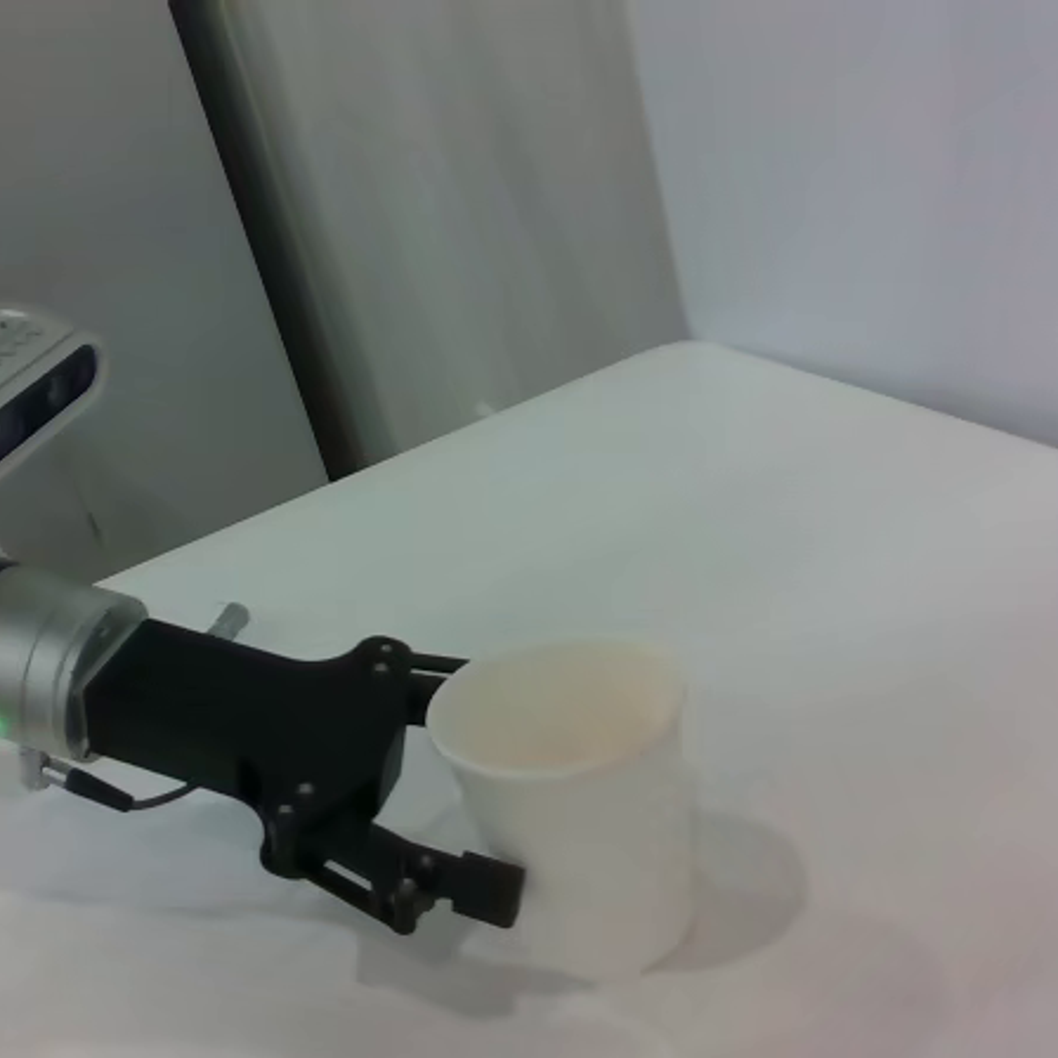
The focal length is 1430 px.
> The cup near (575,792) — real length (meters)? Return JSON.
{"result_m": 0.097}
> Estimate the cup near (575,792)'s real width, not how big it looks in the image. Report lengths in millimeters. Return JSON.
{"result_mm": 65}
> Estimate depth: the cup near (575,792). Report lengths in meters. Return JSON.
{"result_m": 0.383}
